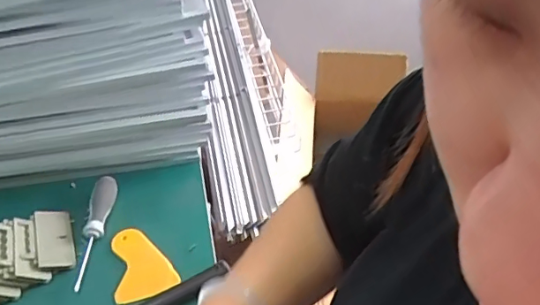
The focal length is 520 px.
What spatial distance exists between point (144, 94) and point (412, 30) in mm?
1074

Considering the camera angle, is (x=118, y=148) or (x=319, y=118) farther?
(x=319, y=118)

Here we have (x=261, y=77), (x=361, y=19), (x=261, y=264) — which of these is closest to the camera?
(x=261, y=264)

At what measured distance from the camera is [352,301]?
1.201 feet

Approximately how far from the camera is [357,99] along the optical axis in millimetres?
1452

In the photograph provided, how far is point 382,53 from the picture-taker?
1449 mm

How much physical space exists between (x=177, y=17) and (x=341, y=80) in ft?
2.71

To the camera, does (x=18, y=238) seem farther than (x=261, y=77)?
No

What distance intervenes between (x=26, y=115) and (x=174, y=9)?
0.728 feet

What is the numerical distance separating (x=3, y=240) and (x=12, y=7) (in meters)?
0.26

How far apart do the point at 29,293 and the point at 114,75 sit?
0.878ft

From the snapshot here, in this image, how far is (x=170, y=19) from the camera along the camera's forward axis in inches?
24.39

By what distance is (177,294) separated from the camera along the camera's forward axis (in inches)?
22.19

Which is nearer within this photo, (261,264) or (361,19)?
(261,264)

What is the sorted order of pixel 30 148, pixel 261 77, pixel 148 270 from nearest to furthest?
pixel 148 270, pixel 30 148, pixel 261 77

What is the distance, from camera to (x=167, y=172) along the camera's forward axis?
0.72m

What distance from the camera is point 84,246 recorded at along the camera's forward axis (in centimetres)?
62.8

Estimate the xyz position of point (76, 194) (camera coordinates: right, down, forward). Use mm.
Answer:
(-276, 59, 732)

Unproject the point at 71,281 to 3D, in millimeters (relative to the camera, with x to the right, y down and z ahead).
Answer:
(-227, 147, 585)

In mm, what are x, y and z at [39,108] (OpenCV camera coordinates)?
(-279, -53, 625)

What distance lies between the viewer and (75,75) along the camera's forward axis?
60.9 centimetres

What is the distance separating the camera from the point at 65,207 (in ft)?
2.45

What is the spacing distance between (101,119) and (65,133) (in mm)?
49
